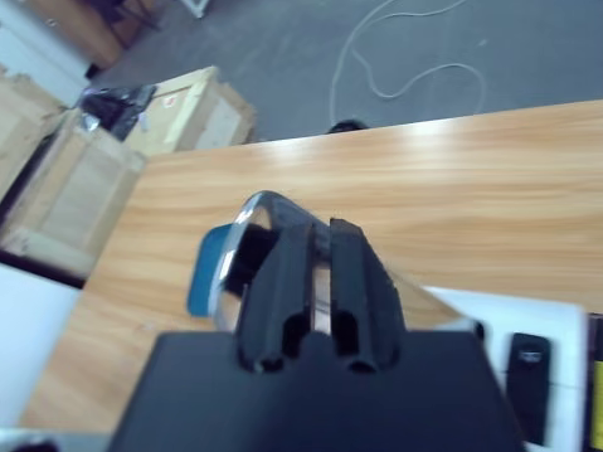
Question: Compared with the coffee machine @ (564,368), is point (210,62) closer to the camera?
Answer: No.

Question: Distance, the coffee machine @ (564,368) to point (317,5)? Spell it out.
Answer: Nine feet.

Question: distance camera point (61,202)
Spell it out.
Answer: Three feet.

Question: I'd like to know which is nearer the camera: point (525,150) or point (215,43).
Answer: Point (525,150).

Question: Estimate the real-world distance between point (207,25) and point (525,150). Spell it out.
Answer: Eleven feet.

